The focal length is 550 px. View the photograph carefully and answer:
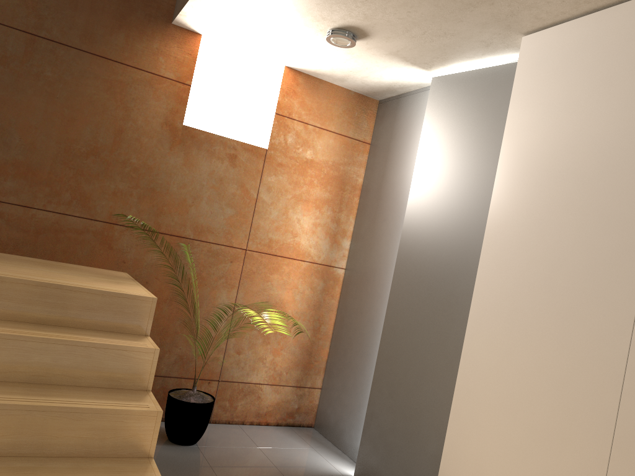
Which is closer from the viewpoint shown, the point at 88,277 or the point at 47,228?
the point at 88,277

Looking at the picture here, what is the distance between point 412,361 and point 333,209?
4.55 ft

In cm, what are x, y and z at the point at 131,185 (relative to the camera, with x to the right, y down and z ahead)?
(-116, -33, 343)

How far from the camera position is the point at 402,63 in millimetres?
3370

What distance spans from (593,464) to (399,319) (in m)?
1.44

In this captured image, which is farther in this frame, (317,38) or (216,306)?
(216,306)

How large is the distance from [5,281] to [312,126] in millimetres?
2330

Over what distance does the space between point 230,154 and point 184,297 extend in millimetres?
1006

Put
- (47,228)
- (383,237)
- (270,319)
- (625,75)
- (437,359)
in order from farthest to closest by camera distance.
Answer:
(383,237) > (270,319) > (47,228) > (437,359) > (625,75)

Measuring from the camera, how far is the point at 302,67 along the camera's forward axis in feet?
12.5

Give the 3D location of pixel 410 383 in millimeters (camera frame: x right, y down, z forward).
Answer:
(529, 825, 3120)

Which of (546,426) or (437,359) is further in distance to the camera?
(437,359)

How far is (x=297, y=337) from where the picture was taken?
4018mm

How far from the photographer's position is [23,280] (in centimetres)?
230

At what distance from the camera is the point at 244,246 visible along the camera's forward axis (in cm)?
379

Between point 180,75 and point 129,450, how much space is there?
236 cm

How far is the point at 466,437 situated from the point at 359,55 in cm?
225

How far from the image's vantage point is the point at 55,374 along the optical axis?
2.15m

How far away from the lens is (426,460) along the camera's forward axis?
2.94 meters

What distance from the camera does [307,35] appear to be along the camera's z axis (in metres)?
3.23

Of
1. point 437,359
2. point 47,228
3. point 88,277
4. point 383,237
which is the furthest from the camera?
point 383,237

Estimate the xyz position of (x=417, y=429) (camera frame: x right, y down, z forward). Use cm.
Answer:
(55, 105, 303)

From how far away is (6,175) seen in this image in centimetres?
312
